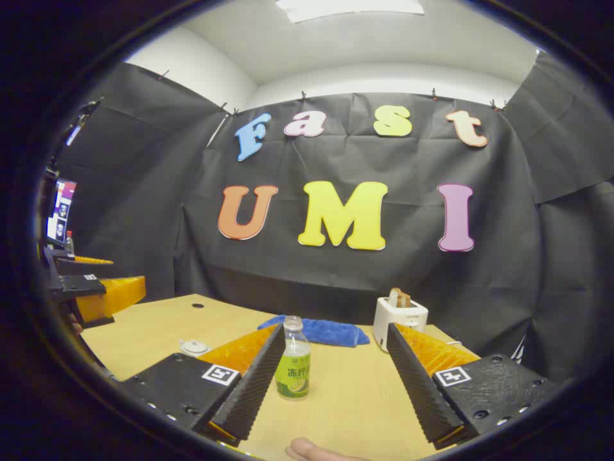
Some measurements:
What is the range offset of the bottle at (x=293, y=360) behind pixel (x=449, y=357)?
7.5 in.

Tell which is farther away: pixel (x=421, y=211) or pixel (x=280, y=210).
Pixel (x=280, y=210).

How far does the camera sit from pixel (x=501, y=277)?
19.9 in.

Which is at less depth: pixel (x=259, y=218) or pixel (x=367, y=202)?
Pixel (x=367, y=202).

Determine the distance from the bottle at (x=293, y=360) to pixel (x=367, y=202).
27.5 in.

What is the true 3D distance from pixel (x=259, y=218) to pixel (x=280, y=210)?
4.6 in.

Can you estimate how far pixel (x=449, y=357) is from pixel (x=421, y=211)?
29.3 in.

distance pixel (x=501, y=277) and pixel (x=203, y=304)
50.5 in.

